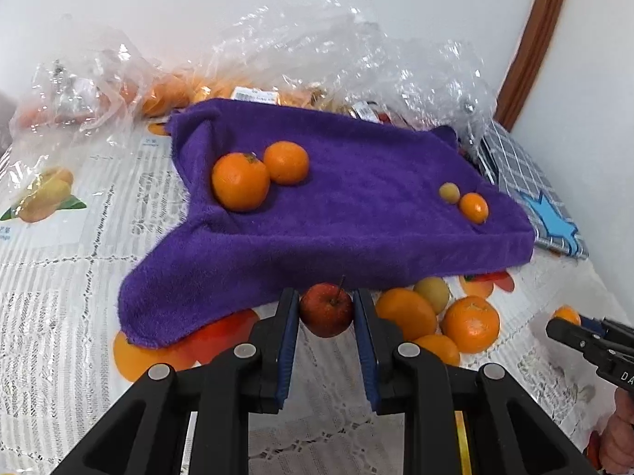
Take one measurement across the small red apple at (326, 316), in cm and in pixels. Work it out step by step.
Real size ≈ 2.3 cm
Edges: (326, 283), (326, 338)
Apparent size = 338 - 283 = 55 px
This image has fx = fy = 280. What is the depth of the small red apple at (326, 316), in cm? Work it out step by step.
Distance = focal length * real size / apparent size = 280 * 2.3 / 55 = 11.7 cm
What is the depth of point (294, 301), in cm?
10.7
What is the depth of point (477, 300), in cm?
16.7
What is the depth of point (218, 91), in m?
0.315
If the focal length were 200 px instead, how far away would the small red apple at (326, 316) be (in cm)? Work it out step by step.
Distance = focal length * real size / apparent size = 200 * 2.3 / 55 = 8.4 cm
